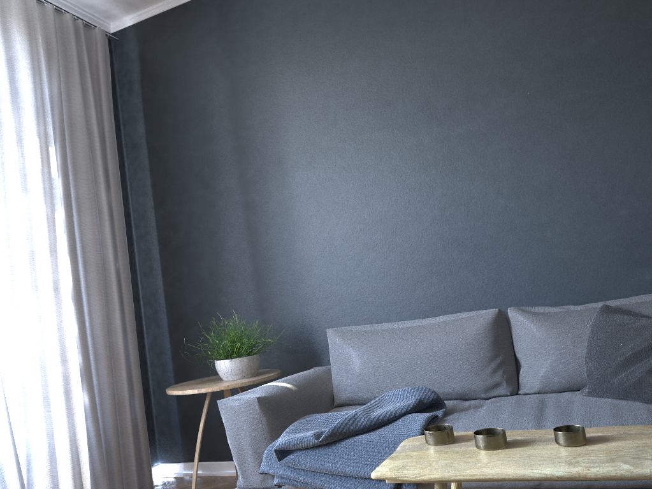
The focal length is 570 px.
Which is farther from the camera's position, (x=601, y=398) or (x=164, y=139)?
(x=164, y=139)

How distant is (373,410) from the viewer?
7.34ft

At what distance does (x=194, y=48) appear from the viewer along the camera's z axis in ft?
11.8

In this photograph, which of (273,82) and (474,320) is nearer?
(474,320)

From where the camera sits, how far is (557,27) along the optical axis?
8.98ft

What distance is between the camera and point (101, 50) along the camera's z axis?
343 cm

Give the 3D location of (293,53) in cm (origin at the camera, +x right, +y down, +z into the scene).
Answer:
(-19, -111, 330)

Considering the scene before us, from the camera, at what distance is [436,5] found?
2979 mm

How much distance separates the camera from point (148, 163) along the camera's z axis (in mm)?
3695

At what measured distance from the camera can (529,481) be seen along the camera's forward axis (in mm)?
1122

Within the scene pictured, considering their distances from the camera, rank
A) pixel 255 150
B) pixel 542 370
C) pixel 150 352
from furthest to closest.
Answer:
pixel 150 352
pixel 255 150
pixel 542 370

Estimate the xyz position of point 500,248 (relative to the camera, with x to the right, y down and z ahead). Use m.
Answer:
(0.86, 0.02, 2.80)

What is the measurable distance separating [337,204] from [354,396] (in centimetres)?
106

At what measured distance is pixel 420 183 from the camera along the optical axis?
2969mm

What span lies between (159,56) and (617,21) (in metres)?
2.66

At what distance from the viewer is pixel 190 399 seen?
137 inches

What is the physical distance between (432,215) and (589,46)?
3.53 ft

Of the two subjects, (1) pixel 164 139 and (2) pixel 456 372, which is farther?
(1) pixel 164 139

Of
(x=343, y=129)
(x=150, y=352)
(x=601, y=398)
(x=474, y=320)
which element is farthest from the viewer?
(x=150, y=352)

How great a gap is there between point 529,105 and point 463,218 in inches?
24.8

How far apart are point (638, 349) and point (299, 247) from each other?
1811 mm

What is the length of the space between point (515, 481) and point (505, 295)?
1733 millimetres

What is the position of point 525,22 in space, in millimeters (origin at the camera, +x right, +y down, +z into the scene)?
(982, -1091, 2798)
